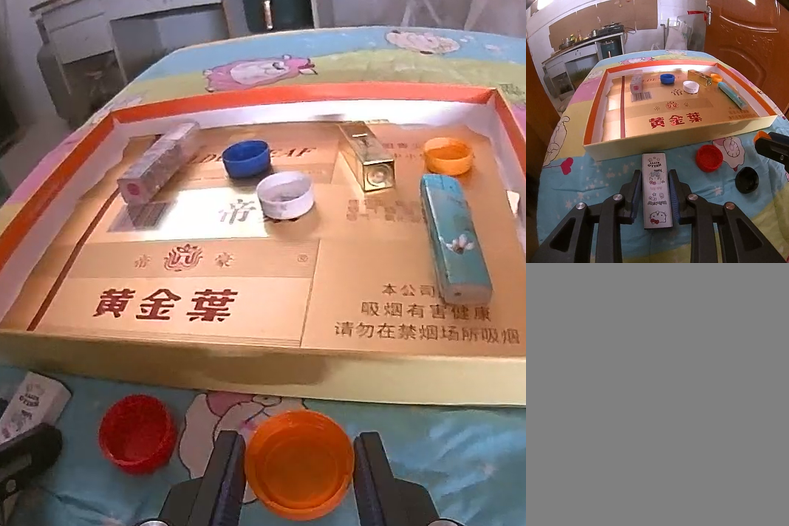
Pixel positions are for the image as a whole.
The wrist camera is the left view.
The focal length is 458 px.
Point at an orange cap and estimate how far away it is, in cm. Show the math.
Pixel: (300, 475)
Edges: (299, 408), (299, 521)
Apparent size = 521 − 408 = 113 px
Physical size ≈ 3.1 cm
Distance from the camera = focal length × physical size / apparent size = 458 × 3.1 / 113 = 12.6 cm
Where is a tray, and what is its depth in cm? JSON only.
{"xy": [275, 372], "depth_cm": 16.0}
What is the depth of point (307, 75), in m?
0.39
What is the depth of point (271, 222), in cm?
23.9
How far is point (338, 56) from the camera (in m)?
0.42
